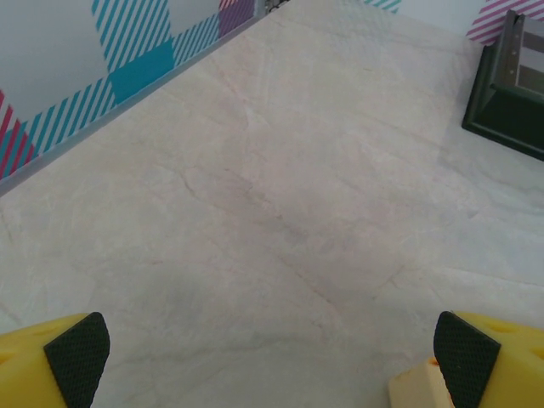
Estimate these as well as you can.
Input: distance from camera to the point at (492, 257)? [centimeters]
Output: 20.9 cm
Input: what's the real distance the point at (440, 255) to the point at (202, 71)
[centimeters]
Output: 23.8 cm
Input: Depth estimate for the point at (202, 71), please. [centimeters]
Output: 29.3 cm
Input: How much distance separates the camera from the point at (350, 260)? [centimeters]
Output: 19.5 cm
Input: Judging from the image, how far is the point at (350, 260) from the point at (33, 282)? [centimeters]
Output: 16.9 cm
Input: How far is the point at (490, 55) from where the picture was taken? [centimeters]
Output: 35.4 cm
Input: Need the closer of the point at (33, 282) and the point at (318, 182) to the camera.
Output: the point at (33, 282)
